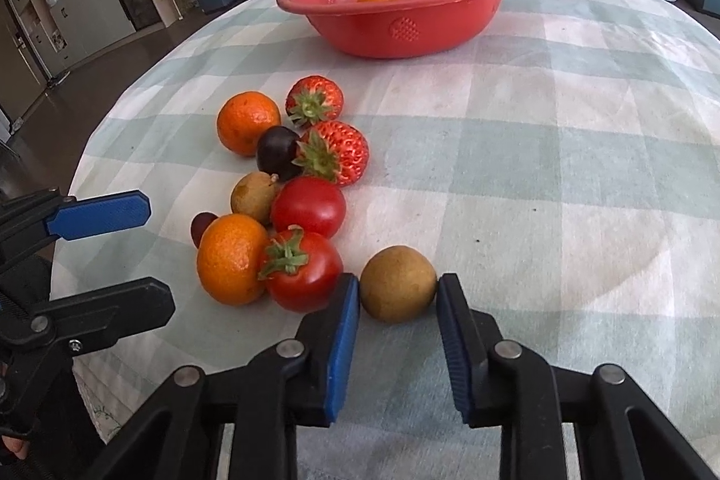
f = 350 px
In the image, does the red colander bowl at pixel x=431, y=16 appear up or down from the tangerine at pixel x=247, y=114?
up
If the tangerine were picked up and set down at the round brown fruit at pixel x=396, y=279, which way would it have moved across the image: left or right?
right
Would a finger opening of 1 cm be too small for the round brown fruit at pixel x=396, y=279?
yes
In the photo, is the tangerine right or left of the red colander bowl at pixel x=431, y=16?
left
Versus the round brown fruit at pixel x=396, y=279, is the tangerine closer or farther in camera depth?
farther
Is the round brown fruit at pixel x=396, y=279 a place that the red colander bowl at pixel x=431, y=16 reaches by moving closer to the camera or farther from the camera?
closer
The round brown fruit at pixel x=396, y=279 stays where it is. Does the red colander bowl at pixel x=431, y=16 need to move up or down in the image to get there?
down
